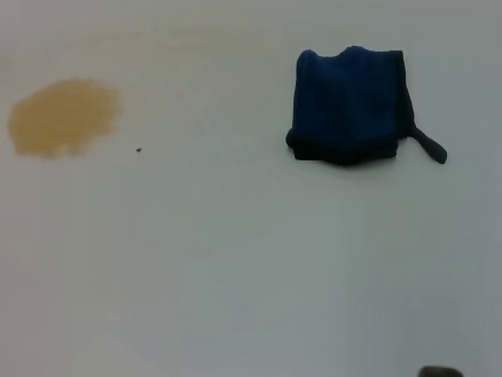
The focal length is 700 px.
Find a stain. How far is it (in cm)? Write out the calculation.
Pixel: (63, 116)
Opposite edges: (7, 125), (120, 111)
Apparent size = √((120 - 7)² + (125 - 111)²) = 114 px
Actual size ≈ 9.7 cm
Distance = focal length × actual size / apparent size = 700 × 9.7 / 114 = 59.6 cm
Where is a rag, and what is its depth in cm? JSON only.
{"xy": [347, 104], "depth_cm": 58.5}
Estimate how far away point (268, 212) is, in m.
0.56
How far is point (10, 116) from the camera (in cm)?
61.7
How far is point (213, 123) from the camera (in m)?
0.61
